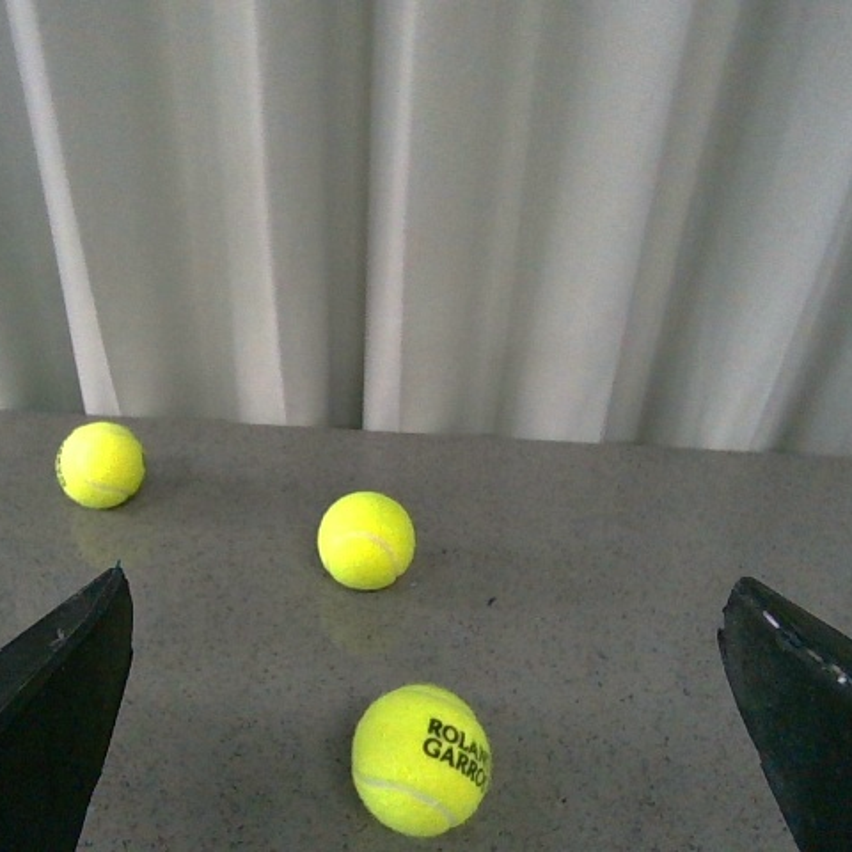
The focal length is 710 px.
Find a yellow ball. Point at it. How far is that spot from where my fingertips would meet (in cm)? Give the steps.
Where the fingertips would meet: pixel (412, 593), depth: about 10.0 cm
Yellow ball: pixel (421, 749), depth: about 32.4 cm
Forward = object depth - fingertip depth = 32.4 - 10.0 = 22.4 cm
Right of the fingertips: about 2.2 cm
Down from the fingertips: about 12.3 cm
Total distance = sqrt(forward^2 + right^2 + down^2) = sqrt(22.4^2 + 2.2^2 + 12.3^2) = 25.6 cm
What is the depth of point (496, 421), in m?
0.72
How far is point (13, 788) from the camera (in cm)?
7.3
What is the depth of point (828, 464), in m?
0.66
